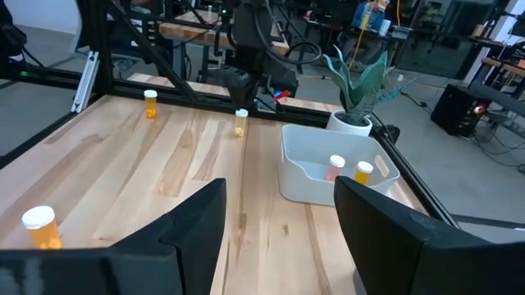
Along the direction of approach, how far does the white cap seen at (38,216) lie ahead of the tips? Roughly is fine. Don't use digits. -> Fourteen centimetres
I want to point straight at the white cap seen at (38,216). In my camera view, up or down? -> Down
My fingers vs the white cap seen at (38,216): how far apart, left to right? Roughly is fine. Don't use digits. -> Left twenty-four centimetres
how far to the bottle seen at (336,159) from the fingertips
Roughly is fine. Don't use digits. -> Thirty-nine centimetres
